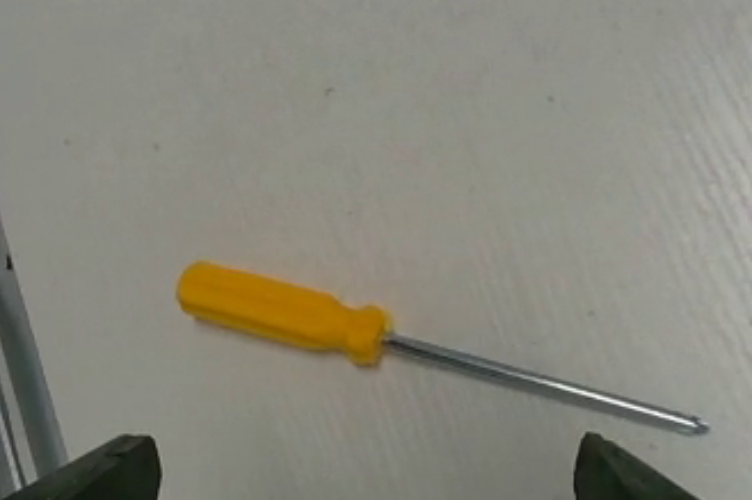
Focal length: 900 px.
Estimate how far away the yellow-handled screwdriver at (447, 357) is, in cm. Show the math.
Physical size ≈ 16.3 cm
Edge pixels: (178, 284), (707, 429)
Size in the image = √((707 − 178)² + (429 − 284)²) = 549 px
Depth = focal length × physical size ÷ size in the image = 900 × 16.3 ÷ 549 = 26.7 cm
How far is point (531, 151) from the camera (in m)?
0.27
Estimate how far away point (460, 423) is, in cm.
26.6
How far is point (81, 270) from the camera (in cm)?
31.5
